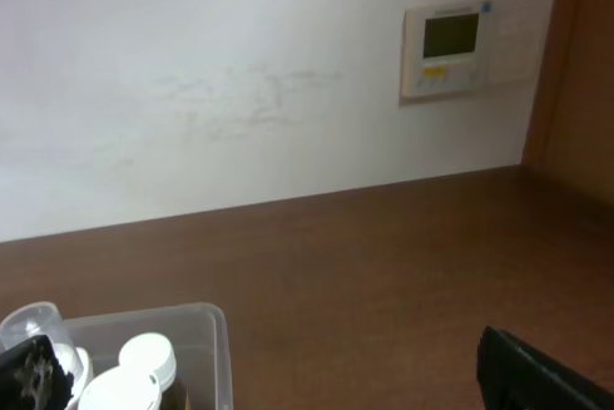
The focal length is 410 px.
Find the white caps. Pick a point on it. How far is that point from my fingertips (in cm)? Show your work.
Where the fingertips would meet: at (249, 357), depth ≈ 9.5 cm
White caps: at (148, 357), depth ≈ 21.6 cm
Ahead = object depth − fingertip depth = 21.6 − 9.5 = 12.1 cm
Right of the fingertips ≈ -5.4 cm
Down from the fingertips ≈ 4.5 cm
Distance = √(ahead² + right² + down²) = √(12.1² + (-5.4)² + 4.5²) = 14.0 cm
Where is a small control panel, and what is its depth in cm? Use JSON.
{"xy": [450, 47], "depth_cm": 58.5}
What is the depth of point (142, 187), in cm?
62.4
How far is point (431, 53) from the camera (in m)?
0.58
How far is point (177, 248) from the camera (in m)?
0.56
